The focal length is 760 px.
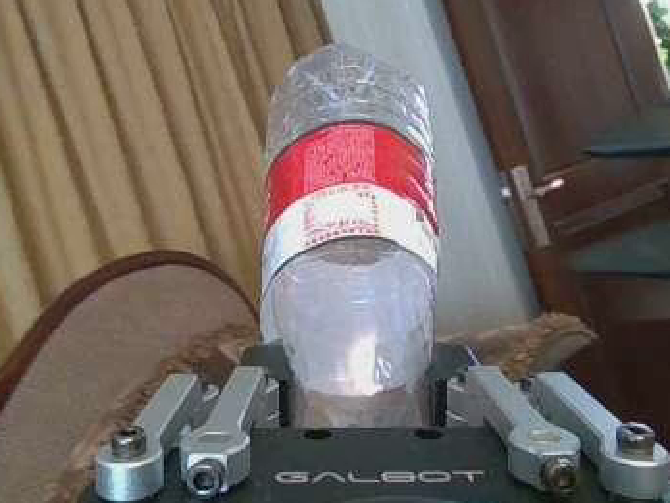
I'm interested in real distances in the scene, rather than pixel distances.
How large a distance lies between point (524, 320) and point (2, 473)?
4.724 ft

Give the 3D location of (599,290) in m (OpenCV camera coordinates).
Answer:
(0.768, 0.108, 2.236)

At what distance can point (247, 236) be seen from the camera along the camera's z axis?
2660 millimetres

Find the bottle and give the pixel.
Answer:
[349,226]

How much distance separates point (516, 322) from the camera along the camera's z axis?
2.284 m

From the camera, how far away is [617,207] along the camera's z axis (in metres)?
2.353

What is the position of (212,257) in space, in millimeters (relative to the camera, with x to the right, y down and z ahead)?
(-414, 16, 2571)

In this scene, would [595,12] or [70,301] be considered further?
[595,12]

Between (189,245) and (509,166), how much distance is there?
105.5 centimetres

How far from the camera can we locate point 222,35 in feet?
9.080

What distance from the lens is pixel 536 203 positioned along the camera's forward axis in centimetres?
218.6

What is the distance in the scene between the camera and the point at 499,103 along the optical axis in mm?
2173

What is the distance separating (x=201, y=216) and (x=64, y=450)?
1179 millimetres

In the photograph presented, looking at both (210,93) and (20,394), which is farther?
(210,93)

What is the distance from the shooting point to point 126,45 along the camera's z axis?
8.198 ft

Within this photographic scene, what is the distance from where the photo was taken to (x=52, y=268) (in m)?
2.258

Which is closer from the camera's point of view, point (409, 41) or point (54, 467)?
point (54, 467)

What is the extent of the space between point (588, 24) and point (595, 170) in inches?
19.29
